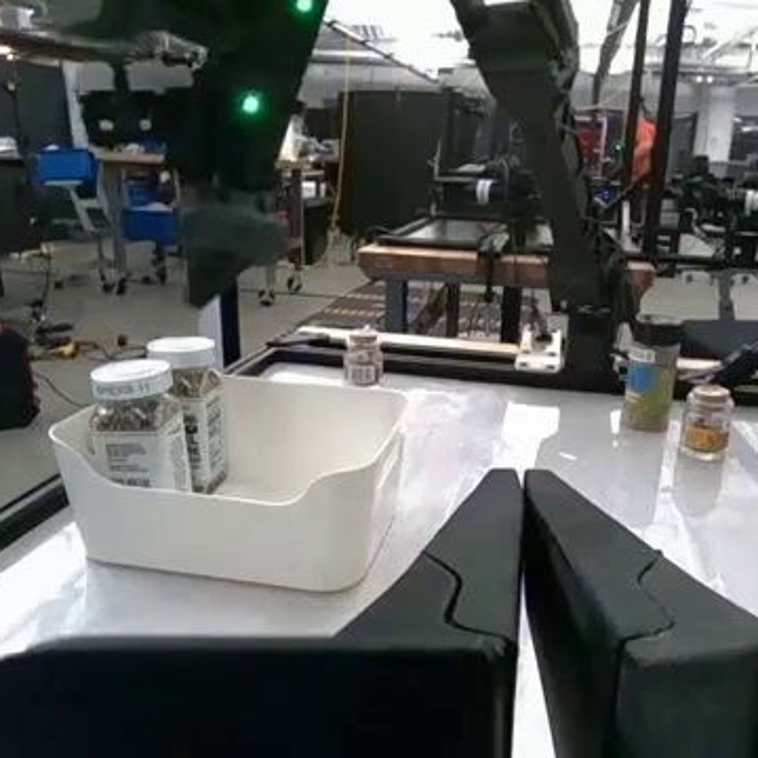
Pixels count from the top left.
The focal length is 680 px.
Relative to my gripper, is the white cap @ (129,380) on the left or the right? left
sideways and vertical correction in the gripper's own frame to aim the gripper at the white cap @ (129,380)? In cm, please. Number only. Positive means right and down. (-19.8, 7.2)
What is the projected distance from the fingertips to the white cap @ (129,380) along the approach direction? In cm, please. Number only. 26.0
